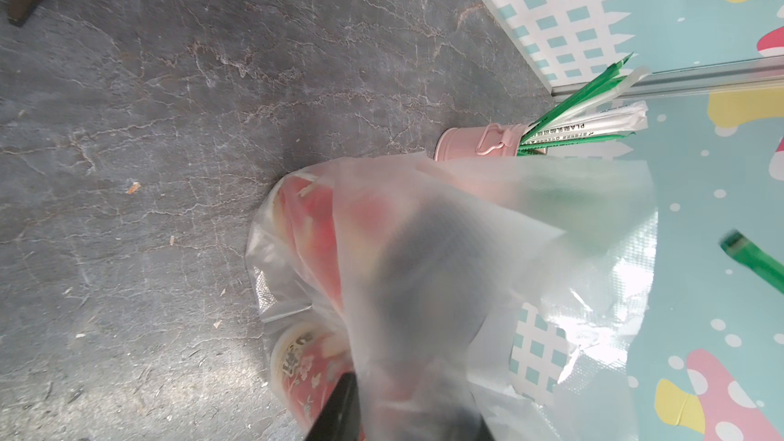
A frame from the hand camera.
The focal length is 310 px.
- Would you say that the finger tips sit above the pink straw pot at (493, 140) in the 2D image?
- No.
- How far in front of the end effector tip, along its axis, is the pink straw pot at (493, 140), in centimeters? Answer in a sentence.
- Moving straight along its axis, the tool tip reaches the level of the pink straw pot at (493, 140) after 29.7 centimeters.
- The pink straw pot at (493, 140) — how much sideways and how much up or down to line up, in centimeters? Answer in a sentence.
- For the TCP to aim directly at the pink straw pot at (493, 140), the required in-plane correction is 11.4 centimeters to the right and 0.1 centimeters up.
